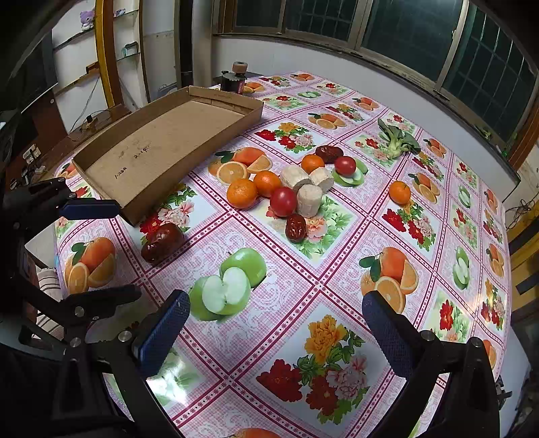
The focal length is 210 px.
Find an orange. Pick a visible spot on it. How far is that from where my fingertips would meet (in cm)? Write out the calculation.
Where the fingertips would meet: pixel (276, 289), depth: about 12.9 cm
Orange: pixel (242, 193), depth: about 21.8 cm
Forward = object depth - fingertip depth = 21.8 - 12.9 = 8.9 cm
Right of the fingertips: about -3.6 cm
Down from the fingertips: about -7.7 cm
Distance = sqrt(forward^2 + right^2 + down^2) = sqrt(8.9^2 + (-3.6)^2 + (-7.7)^2) = 12.3 cm
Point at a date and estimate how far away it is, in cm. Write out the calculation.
Position in the image: (296, 227)
Edge pixels: (296, 213), (296, 242)
Size in pixels = 242 - 213 = 29 px
Real size: about 3.1 cm
Distance from the camera = focal length * real size / size in pixels = 210 * 3.1 / 29 = 22.4 cm
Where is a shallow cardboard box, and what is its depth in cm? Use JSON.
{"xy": [137, 161], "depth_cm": 25.3}
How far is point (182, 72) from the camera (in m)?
1.35
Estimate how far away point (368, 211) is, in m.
0.26
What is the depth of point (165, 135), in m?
0.29
